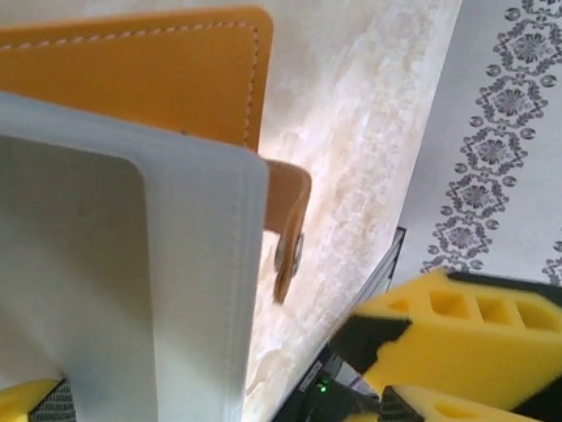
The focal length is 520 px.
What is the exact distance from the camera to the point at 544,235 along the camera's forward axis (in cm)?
63.9

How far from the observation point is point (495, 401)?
0.15 metres

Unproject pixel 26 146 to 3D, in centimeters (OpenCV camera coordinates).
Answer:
(-3.6, -0.9, 6.9)

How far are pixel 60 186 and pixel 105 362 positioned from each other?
33 millimetres

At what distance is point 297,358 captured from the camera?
0.41 meters

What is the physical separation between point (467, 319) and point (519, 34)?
0.53m

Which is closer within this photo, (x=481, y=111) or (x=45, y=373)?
(x=45, y=373)

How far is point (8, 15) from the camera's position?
9.6 cm

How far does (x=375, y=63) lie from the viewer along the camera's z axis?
0.33 metres

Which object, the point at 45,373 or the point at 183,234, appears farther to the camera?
the point at 45,373

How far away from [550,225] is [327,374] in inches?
13.24

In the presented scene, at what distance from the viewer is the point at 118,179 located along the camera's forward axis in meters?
0.07

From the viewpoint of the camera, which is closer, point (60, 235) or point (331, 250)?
point (60, 235)

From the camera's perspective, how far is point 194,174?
64 millimetres

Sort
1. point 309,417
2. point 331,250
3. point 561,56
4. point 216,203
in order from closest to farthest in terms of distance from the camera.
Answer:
point 216,203, point 331,250, point 309,417, point 561,56

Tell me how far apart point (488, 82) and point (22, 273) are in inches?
24.13

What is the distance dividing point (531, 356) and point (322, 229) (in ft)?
0.71

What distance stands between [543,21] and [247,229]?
60.2cm

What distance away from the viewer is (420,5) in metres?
0.39

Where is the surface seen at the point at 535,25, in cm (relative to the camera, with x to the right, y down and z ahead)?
(26.4, -19.4, 56.9)

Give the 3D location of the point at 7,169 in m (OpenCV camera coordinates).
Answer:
(-0.040, -0.006, 0.071)

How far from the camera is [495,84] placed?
1.982ft

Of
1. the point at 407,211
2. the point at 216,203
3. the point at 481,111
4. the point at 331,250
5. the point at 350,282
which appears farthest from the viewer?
the point at 407,211
